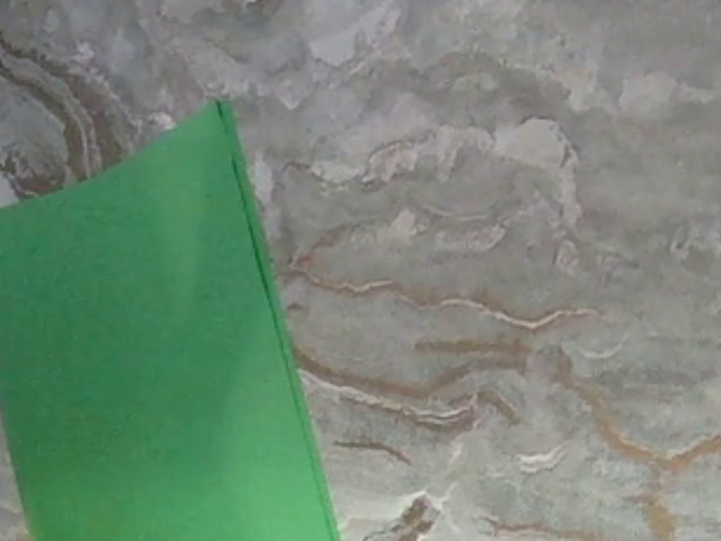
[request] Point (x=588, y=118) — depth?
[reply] 5.2 in from the camera.
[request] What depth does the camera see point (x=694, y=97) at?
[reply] The depth is 4.7 in.
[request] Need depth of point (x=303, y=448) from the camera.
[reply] 7.0 in, roughly.
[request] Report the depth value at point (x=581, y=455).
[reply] That's 5.4 in.
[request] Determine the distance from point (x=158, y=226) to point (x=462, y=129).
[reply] Around 3.2 in, point to point.
